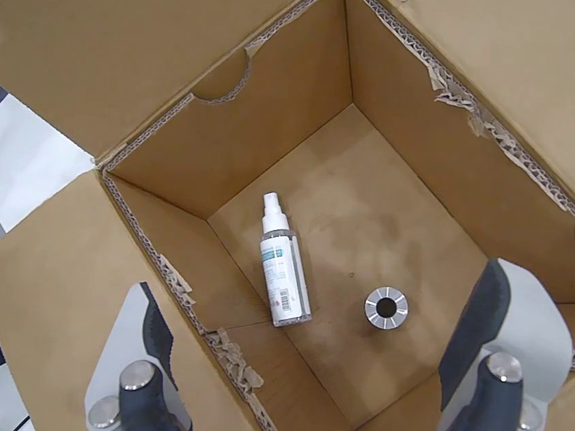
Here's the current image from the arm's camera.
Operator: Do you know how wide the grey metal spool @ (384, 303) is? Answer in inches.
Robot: 1.5 inches
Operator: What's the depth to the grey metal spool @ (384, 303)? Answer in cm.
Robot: 30.3 centimetres
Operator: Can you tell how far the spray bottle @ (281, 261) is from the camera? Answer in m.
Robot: 0.328 metres
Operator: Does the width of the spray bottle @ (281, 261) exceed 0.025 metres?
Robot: yes
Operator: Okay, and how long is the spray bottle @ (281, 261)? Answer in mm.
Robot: 137 millimetres
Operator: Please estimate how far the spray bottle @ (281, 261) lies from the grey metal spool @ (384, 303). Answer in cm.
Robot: 10.7 centimetres
